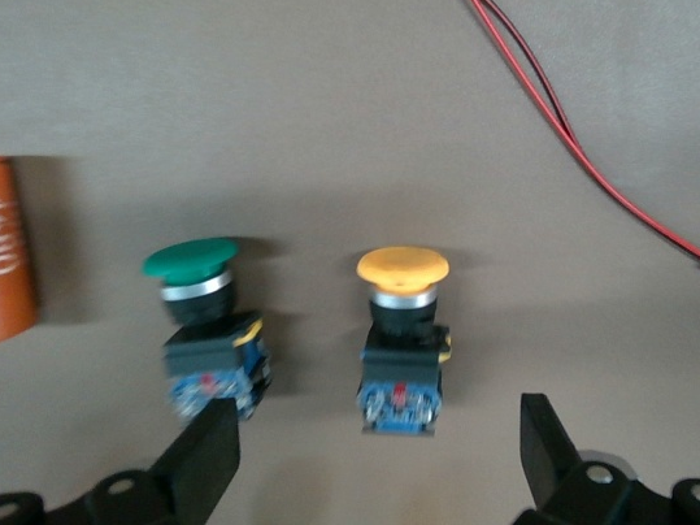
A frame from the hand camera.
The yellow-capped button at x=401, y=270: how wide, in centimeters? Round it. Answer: Somewhere near 4 cm.
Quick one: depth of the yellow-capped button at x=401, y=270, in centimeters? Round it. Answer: 20 cm or so.
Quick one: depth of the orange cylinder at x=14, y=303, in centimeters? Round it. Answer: Depth: 22 cm.
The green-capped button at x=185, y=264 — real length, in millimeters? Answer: It comes to about 37 mm.
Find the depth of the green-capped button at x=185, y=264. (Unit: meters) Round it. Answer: Roughly 0.21 m.
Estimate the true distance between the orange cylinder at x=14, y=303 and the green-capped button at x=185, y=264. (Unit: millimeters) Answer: About 85 mm.
